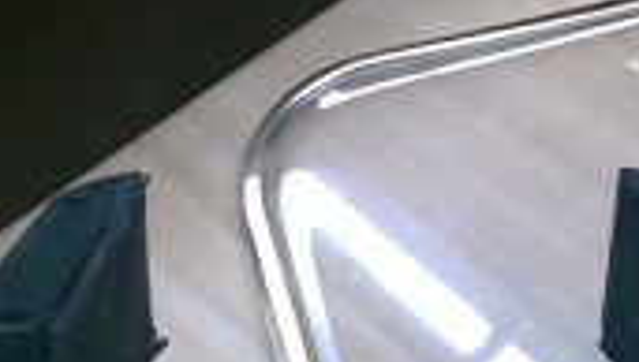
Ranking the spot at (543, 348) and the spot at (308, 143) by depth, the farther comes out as the spot at (308, 143).
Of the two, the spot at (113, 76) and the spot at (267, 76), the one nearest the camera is the spot at (113, 76).
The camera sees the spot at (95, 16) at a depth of 6 inches.
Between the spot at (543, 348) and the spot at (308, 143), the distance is 3 inches.
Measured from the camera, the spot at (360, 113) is 8 inches away.
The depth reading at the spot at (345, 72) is 8 inches.
